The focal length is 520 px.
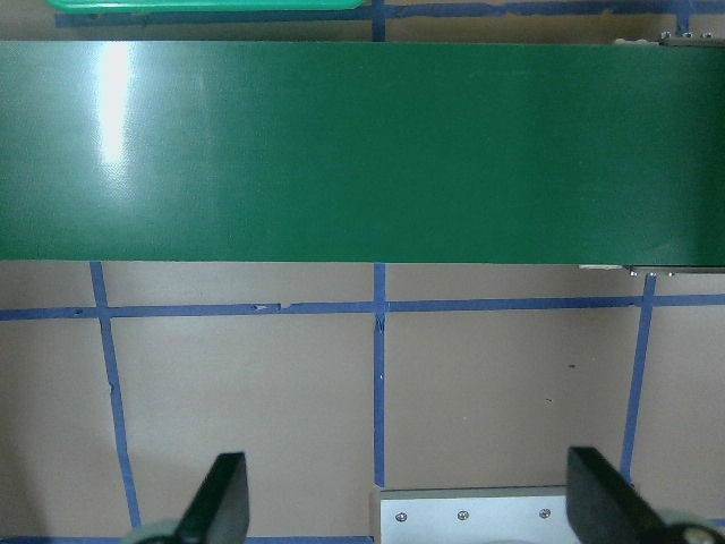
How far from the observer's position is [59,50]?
0.345m

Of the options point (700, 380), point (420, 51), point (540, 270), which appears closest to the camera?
point (420, 51)

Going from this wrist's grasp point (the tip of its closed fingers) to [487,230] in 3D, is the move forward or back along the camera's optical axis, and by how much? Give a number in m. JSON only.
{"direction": "forward", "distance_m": 0.213}

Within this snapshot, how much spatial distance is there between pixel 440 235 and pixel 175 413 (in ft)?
1.003

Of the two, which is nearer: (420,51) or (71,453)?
(420,51)

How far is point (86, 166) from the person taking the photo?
0.362 meters

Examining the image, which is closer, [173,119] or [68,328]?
[173,119]

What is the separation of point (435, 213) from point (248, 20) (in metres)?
0.207

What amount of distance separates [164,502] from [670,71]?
56.9 cm

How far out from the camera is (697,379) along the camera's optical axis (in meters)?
0.484

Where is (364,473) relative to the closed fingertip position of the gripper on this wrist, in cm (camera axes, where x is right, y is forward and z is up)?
(-1.6, 34.9, -13.9)

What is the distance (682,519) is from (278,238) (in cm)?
49.1

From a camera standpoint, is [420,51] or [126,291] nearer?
[420,51]

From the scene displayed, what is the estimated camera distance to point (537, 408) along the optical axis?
0.491 m

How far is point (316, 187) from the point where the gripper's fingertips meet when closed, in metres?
0.241

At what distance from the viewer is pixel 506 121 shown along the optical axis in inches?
14.01

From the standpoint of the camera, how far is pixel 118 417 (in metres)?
0.492

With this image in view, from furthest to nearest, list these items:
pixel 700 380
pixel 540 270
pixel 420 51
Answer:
pixel 700 380, pixel 540 270, pixel 420 51

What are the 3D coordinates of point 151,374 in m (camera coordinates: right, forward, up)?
(-0.200, 0.480, -0.097)

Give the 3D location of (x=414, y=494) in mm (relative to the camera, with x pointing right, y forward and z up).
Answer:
(44, 511, -221)

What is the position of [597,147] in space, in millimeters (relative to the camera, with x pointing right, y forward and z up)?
(157, 361, 83)

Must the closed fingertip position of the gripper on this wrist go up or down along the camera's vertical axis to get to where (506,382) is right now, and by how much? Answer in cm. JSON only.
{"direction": "down", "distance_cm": 4.5}

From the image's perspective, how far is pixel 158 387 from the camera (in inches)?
19.03

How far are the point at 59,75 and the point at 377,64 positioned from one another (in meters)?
0.213

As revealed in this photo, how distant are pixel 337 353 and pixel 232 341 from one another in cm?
9.4

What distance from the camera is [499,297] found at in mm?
462

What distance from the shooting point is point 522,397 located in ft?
1.601
